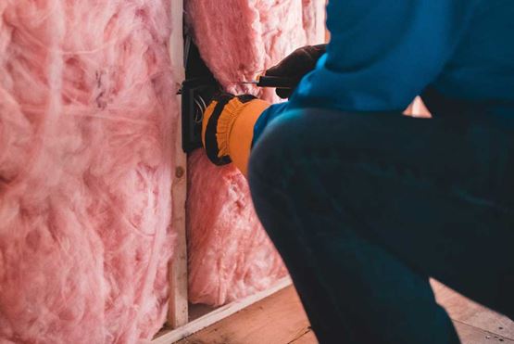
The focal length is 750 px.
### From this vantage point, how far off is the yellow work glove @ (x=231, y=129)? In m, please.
1.2

